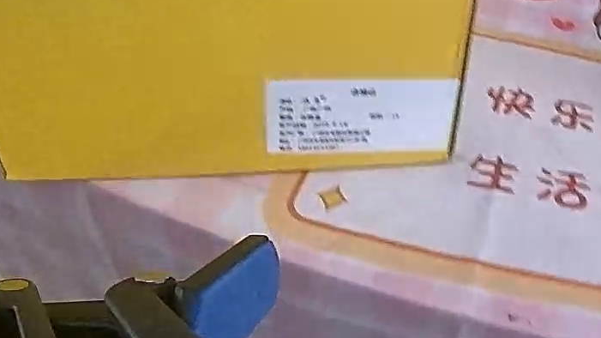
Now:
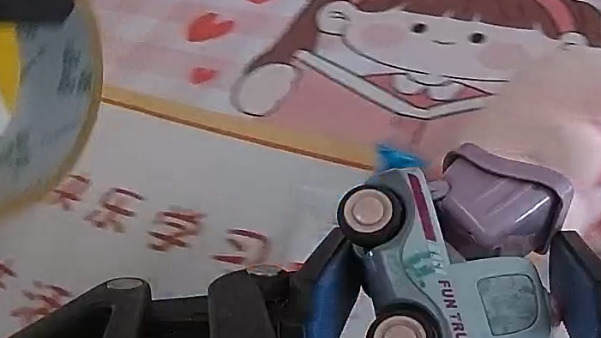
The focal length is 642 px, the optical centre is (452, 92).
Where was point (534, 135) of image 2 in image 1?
out of view
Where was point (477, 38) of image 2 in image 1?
out of view
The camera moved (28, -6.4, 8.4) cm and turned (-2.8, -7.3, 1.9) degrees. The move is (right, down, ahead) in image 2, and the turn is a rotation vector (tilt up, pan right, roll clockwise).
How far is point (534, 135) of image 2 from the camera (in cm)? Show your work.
In image 1: out of view, so can't triangulate
Depth ≈ 23.2 cm
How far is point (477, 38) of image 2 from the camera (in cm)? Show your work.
In image 1: out of view, so can't triangulate
Depth ≈ 38.4 cm
